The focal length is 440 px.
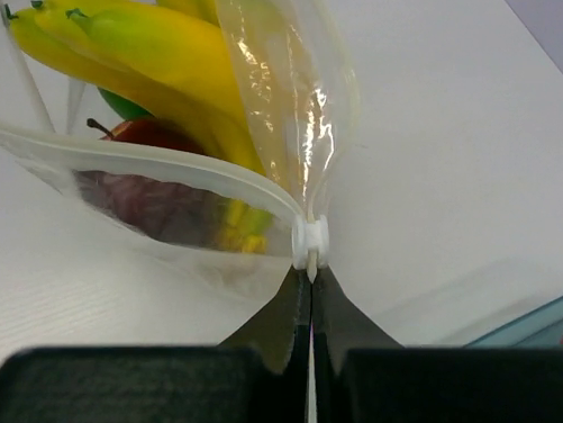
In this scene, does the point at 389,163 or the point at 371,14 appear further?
the point at 371,14

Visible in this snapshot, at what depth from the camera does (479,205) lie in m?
0.414

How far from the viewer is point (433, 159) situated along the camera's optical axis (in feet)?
1.408

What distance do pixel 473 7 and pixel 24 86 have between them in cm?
51.5

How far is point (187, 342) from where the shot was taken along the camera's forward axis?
1.060ft

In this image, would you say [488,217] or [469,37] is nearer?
[488,217]

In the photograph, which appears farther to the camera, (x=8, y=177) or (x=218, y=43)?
(x=8, y=177)

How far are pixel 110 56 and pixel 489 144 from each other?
39.9 cm

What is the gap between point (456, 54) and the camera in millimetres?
501

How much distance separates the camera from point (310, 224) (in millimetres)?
131

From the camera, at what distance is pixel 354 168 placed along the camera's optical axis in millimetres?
410

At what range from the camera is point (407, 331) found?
350 millimetres

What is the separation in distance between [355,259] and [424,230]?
7.4cm

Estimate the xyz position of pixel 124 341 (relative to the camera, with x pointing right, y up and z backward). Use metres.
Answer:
(-0.111, -0.092, -0.318)

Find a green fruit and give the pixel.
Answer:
(120, 106)

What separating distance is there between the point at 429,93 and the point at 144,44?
374mm

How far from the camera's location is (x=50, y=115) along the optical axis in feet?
1.270

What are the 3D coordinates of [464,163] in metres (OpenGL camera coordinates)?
(0.186, 0.048, -0.433)

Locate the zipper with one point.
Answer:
[154,168]
